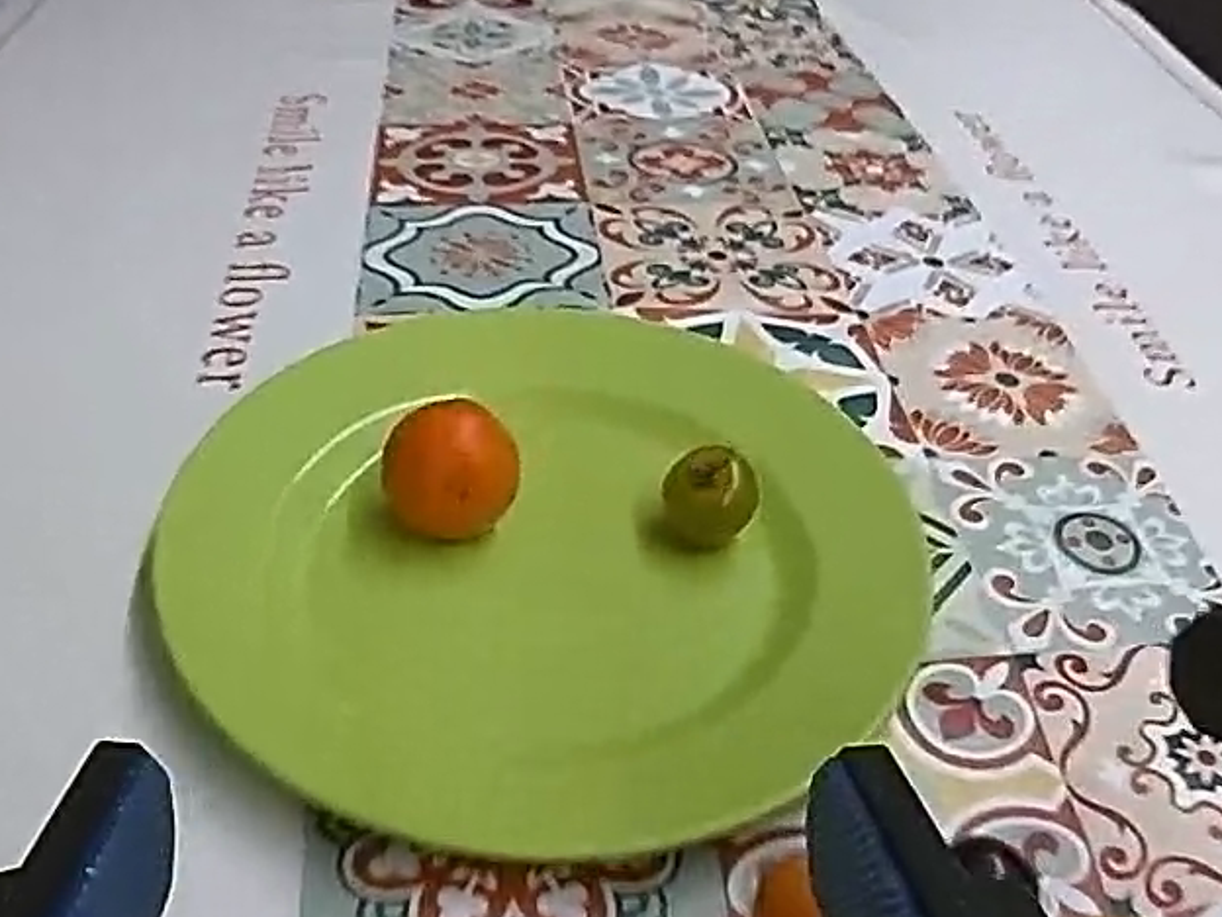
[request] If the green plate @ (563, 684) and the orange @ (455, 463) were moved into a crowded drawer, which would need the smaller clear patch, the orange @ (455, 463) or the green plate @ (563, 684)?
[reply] the orange
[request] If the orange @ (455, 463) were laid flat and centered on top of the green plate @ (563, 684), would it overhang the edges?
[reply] no
